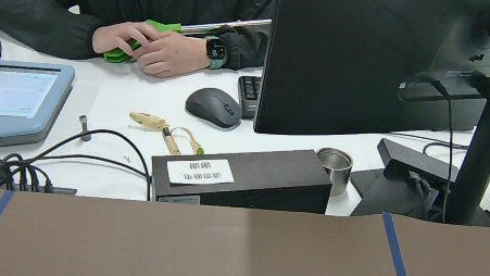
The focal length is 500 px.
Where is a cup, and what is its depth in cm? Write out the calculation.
Position in the image: (336, 161)
Edge pixels: (331, 147), (345, 190)
Apparent size = √((345 − 331)² + (190 − 147)²) = 45 px
Real size ≈ 6.6 cm
Distance = focal length × real size ÷ apparent size = 500 × 6.6 ÷ 45 = 73.3 cm
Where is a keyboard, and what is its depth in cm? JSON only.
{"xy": [249, 84], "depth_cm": 96.2}
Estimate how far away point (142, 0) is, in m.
1.081
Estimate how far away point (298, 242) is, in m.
0.511
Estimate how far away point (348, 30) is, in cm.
54.6
